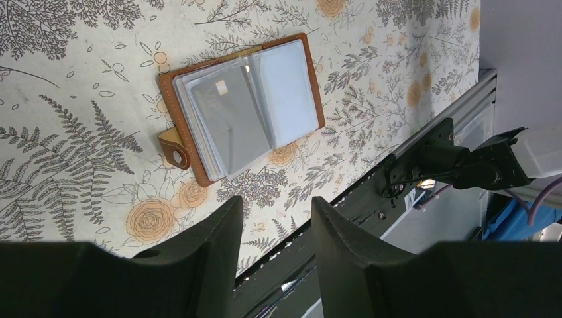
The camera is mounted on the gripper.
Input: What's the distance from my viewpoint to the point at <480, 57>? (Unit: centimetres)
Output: around 61.9 cm
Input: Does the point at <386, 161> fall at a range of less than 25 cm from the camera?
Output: no
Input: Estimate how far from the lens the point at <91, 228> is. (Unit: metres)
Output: around 0.218 m
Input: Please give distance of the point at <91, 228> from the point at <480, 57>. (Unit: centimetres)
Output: around 76.2 cm
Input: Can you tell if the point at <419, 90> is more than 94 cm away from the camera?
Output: no
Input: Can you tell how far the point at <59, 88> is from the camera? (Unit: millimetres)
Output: around 188 mm
